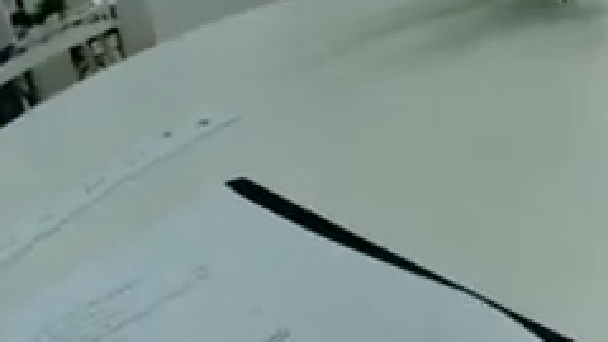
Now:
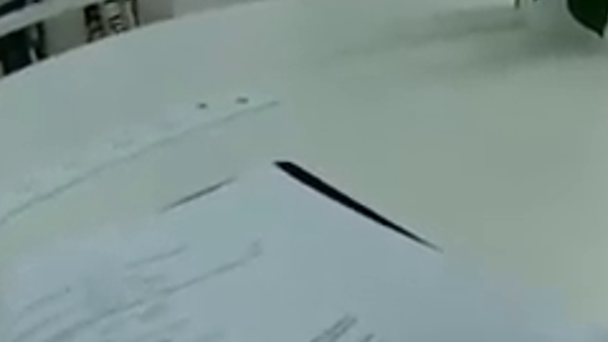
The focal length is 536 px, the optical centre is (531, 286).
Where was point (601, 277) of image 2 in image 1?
[548, 252]
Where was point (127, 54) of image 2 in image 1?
[102, 93]
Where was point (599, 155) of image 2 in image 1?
[556, 123]
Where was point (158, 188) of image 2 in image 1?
[123, 224]
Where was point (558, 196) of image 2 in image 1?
[508, 172]
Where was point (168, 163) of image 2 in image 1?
[133, 198]
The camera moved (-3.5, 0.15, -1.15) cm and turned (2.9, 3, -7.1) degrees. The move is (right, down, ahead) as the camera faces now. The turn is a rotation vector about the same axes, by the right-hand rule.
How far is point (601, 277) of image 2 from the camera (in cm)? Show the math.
Same point in image 1: (548, 252)
Lens distortion: small
Corrected for the turn = (548, 252) rotated by (-2.9, -3, 7.1) degrees = (522, 280)
Parallax in x = 522 - 601 = -79 px
Pixels from centre = 522 - 531 = -9 px
Depth = (focal length × move right - pixels from centre × move ahead) / parallax = (536 × (-3.5) - (-9) × (-1.15)) / (-79) = (-1876 - 10.35) / (-79) = -1886.35 / (-79) = 23.9 cm
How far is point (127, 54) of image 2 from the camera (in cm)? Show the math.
Same point in image 1: (102, 93)
Lens distortion: too large to triangulate
Depth by eye ≈ 50.1 cm
